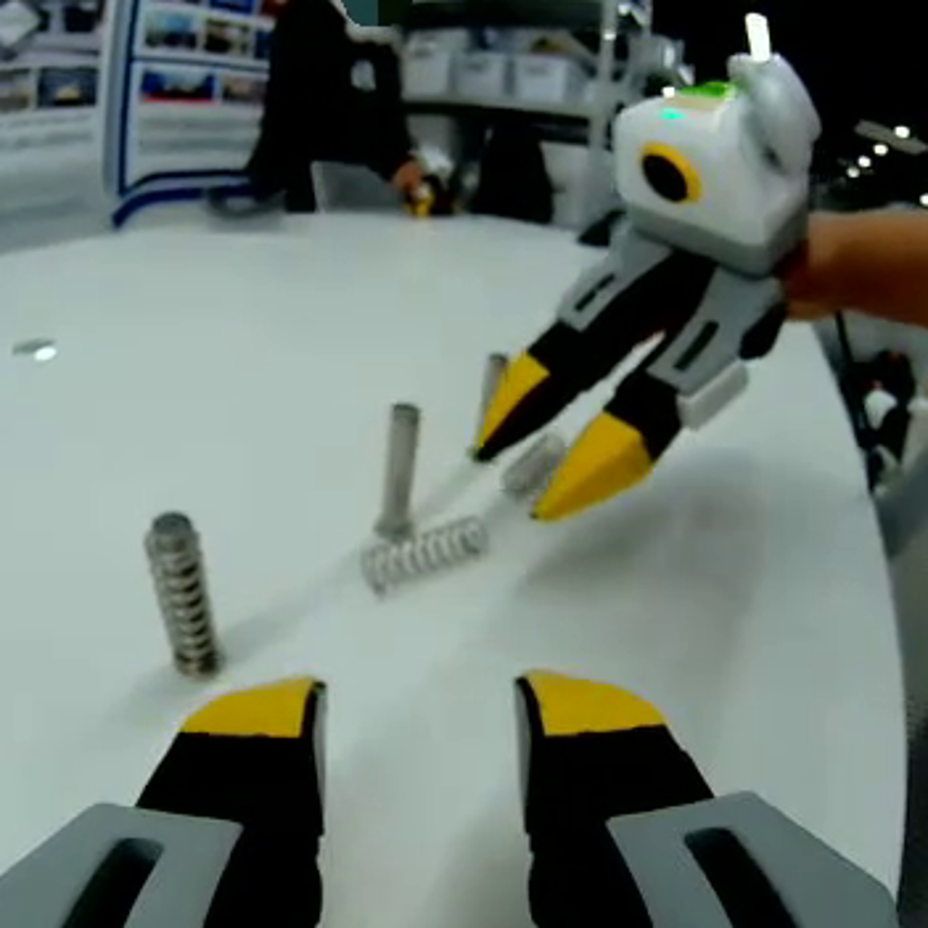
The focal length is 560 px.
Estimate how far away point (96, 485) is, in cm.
24.1
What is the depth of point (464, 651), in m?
0.181
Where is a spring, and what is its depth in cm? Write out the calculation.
Pixel: (442, 548)
Edge pixels: (367, 574), (484, 527)
Span in pixels = √((484 − 367)² + (574 − 527)²) = 126 px
Real span ≈ 5.1 cm
Distance from the camera = focal length × real span ÷ span in pixels = 560 × 5.1 ÷ 126 = 22.7 cm
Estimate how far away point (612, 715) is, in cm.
8.2
